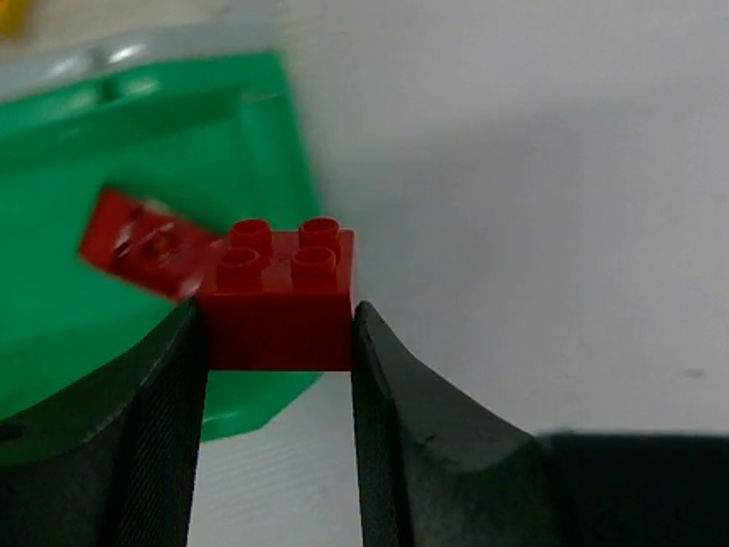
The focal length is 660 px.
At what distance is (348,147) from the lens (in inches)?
11.12

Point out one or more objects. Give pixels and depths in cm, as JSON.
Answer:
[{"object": "red lego", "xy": [284, 297], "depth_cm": 13.1}]

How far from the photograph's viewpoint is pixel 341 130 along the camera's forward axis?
0.920 ft

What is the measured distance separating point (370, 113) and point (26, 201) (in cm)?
15.1

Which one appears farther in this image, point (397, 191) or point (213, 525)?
point (213, 525)

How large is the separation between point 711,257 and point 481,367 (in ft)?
0.385

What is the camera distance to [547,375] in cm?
32.0

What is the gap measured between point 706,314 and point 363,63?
0.651 ft

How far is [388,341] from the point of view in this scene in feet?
0.386

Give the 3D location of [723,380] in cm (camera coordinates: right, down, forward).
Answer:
(17.1, 5.1, 33.3)

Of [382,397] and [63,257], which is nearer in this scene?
[382,397]

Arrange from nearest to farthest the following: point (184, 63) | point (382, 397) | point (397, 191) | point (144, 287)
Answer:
point (382, 397) < point (184, 63) < point (144, 287) < point (397, 191)

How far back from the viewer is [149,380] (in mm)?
94

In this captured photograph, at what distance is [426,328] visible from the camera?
0.306m

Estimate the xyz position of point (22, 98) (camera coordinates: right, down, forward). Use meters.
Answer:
(-0.102, -0.052, 0.186)

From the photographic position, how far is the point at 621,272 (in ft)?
1.027

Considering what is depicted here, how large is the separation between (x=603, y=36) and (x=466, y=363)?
0.513 feet

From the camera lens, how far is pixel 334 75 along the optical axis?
27.5 centimetres
